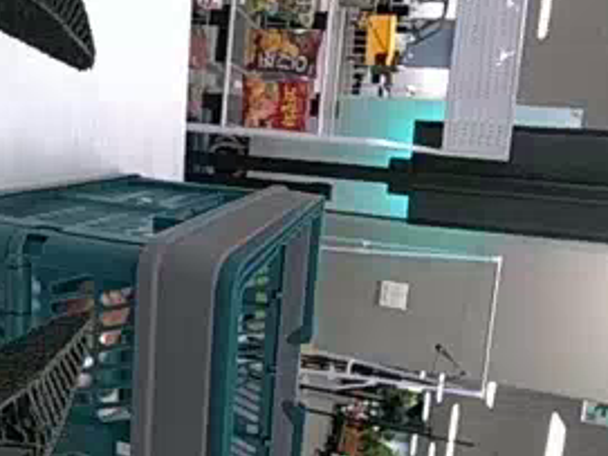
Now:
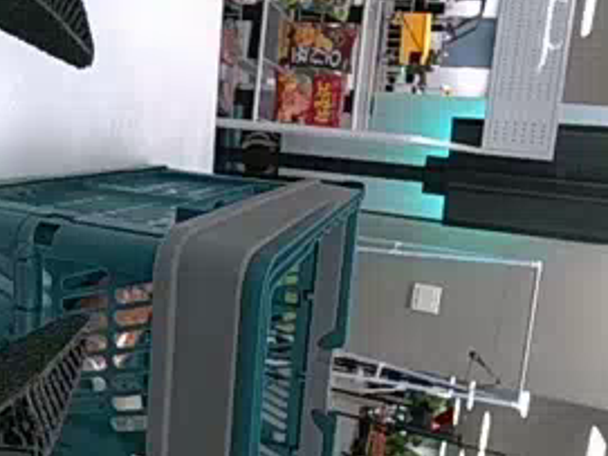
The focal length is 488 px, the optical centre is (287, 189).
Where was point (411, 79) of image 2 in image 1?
[377, 80]
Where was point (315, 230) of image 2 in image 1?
[281, 235]
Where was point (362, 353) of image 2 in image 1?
[333, 351]
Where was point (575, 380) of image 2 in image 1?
[534, 369]
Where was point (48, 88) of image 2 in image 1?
[26, 105]
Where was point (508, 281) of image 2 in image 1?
[470, 277]
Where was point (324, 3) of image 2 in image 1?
[289, 10]
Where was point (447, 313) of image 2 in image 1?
[414, 309]
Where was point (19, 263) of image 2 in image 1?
[9, 272]
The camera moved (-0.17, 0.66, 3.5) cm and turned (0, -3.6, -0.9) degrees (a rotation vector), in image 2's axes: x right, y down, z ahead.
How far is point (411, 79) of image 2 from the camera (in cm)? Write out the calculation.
Match in image 1: (377, 80)
Lens distortion: small
Corrected for the turn = (377, 80) rotated by (0, 3.6, 0.9) degrees = (411, 80)
Parallax in y = 80 - 79 = 1 px, too small to triangulate
Estimated depth: about 875.6 cm
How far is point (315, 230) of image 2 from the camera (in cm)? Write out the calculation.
Match in image 1: (281, 235)
Lens distortion: small
Corrected for the turn = (281, 235) rotated by (0, 3.6, 0.9) degrees = (311, 235)
Parallax in y = 235 - 230 = 5 px, too small to triangulate
Estimated depth: about 32.4 cm
